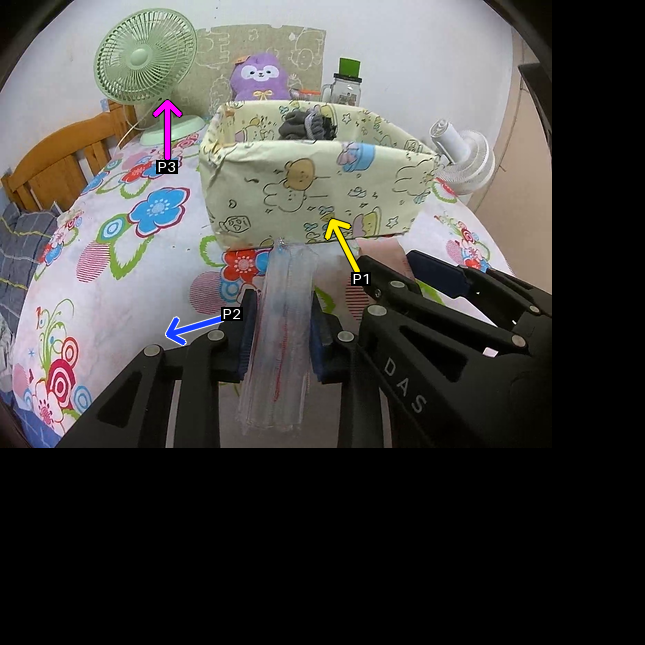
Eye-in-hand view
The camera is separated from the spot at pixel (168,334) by 13.1 cm.
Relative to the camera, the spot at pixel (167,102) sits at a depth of 36.7 cm.
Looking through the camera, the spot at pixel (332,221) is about 16.9 cm away.
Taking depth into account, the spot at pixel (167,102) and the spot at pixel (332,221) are 47.5 cm apart.
